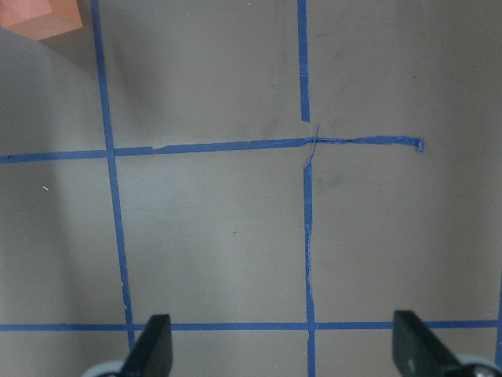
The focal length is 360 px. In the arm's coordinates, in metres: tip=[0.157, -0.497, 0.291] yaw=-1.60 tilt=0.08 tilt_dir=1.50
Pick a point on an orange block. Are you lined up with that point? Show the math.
Orange block: at (39, 20)
Going straight down, the gripper lands at: (283, 212)
Gap right in the image ≈ -0.252 m
Gap up in the image ≈ 0.218 m
Image right, in the arm's axes = (cos(yaw), sin(yaw)) = (cos(-1.60), sin(-1.60)) = (-0.029, -1.000)
Image up, in the arm's axes = (-sin(yaw), cos(yaw)) = (1.000, -0.029)
Move = gap right · image right + gap up · image up = -0.252 · (-0.029, -1.000) + 0.218 · (1.000, -0.029) = (0.225, 0.246) m
New position = tip + move = (0.157, -0.497) + (0.225, 0.246) = (0.382, -0.251) m
Distance to move = √(0.225² + 0.246²) = 0.333 m
Lined up (within 0.02 m)? 0.333 ≥ 0.02, so no
